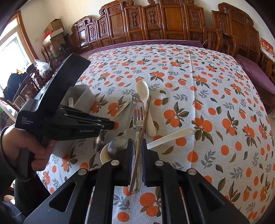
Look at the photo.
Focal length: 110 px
the brown chopstick seen at (145, 117) depth estimate ... 21.7 centimeters.
3D dist the smiley-handled metal spoon seen at (120, 143) to the metal fork seen at (137, 120) ... 6.8 centimeters.
farther item, the metal fork seen at (137, 120) vs the white ladle-spoon seen at (169, 136) ... The metal fork.
